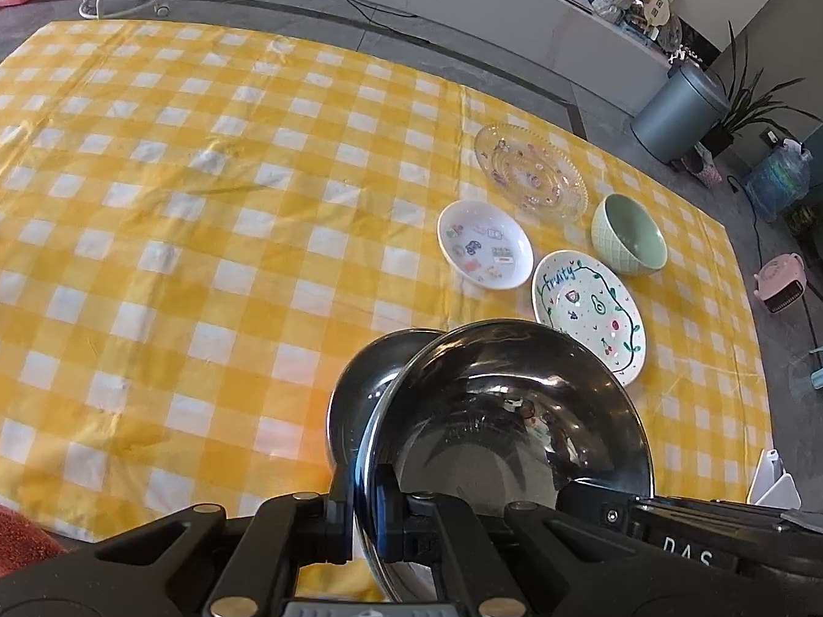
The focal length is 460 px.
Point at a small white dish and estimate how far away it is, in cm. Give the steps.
Position in the image: (481, 241)
Edges: (446, 206), (523, 283)
Apparent span = √((523 − 446)² + (283 − 206)²) = 109 px
Real span ≈ 10.0 cm
Depth = focal length × real span / apparent span = 460 × 10.0 / 109 = 42.2 cm
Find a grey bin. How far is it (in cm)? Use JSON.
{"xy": [691, 103], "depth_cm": 113.0}
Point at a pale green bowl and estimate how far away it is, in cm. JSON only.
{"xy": [641, 241], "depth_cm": 45.0}
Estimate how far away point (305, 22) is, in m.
1.136
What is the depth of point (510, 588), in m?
0.064
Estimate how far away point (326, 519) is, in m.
0.106
